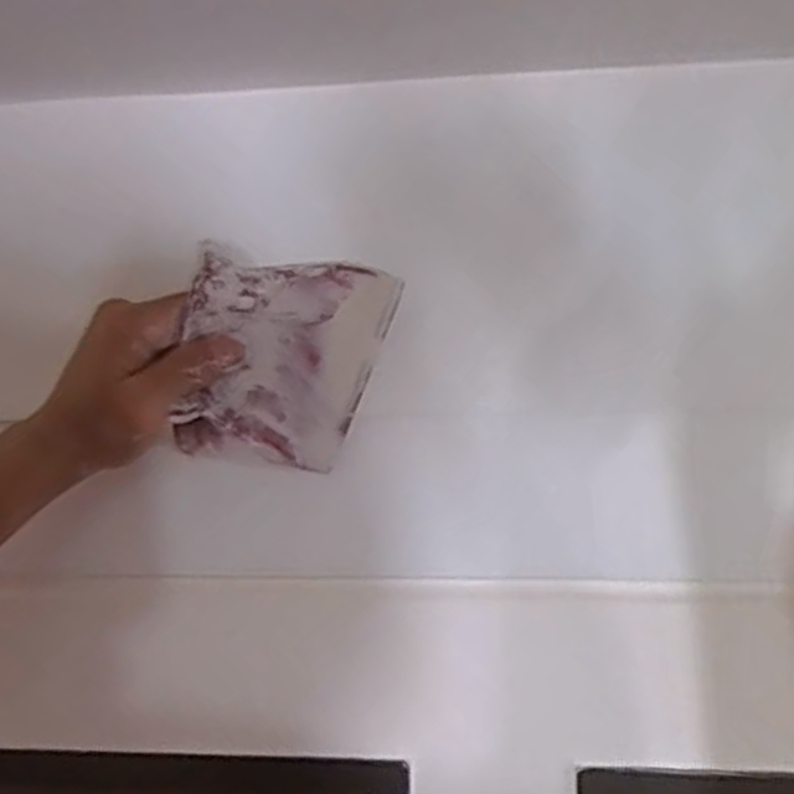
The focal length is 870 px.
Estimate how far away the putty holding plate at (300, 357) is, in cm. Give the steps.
Opposite edges: (180, 323), (379, 356)
Physical size ~ 10.9 cm
Apparent size = sqrt((379 - 180)**2 + (356 - 323)**2) = 202 px
Depth = focal length * physical size / apparent size = 870 * 10.9 / 202 = 46.9 cm
